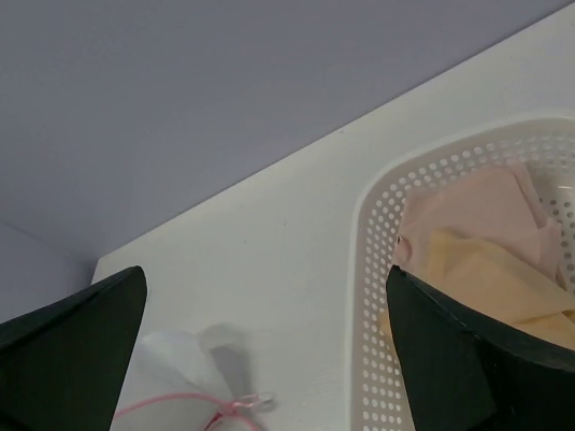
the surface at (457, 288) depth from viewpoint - 37 cm
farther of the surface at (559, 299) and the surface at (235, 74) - the surface at (235, 74)
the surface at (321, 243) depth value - 59 cm
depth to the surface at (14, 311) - 86 cm
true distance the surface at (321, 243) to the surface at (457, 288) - 24 cm
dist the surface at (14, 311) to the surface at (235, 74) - 69 cm
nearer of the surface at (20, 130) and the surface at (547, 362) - the surface at (547, 362)
